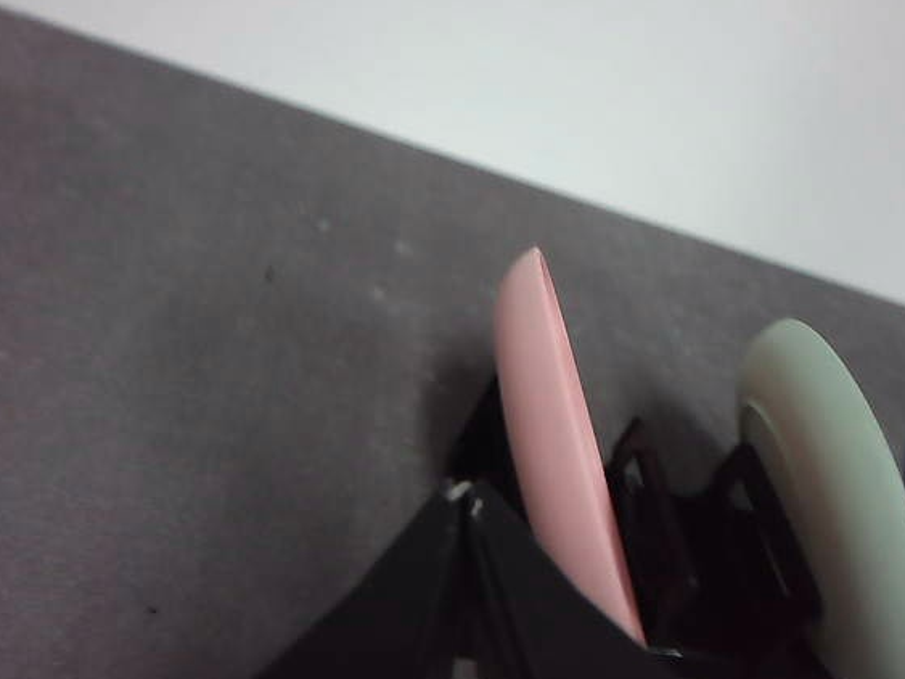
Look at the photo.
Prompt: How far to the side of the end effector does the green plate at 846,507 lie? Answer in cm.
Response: Best guess: 15.6 centimeters to the right.

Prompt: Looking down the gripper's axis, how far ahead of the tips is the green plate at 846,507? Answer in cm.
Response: 15.2 centimeters along the approach axis.

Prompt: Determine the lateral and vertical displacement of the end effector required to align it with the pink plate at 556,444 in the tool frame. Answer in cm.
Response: It's 3.1 centimeters to the right and 5.5 centimeters down in the gripper's frame.

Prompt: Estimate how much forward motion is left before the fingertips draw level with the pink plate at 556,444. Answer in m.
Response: Roughly 0.119 meters.

